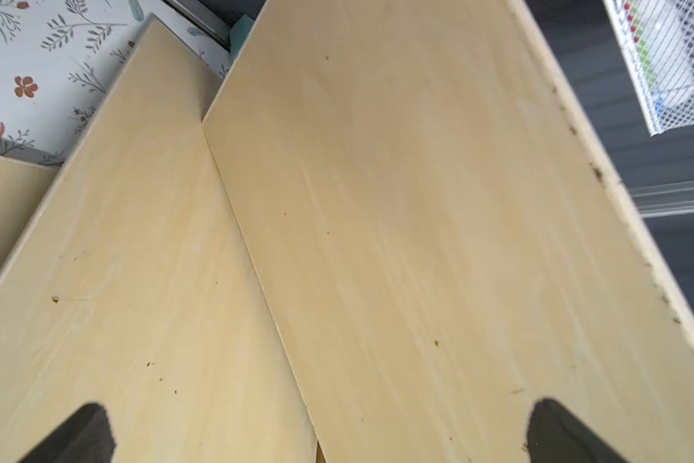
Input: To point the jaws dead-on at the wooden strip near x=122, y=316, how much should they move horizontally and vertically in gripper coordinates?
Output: 13.0 centimeters left, 12.0 centimeters down
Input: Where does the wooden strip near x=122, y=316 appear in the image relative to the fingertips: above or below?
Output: above
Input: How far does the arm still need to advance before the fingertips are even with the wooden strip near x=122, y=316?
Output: 15.7 centimeters
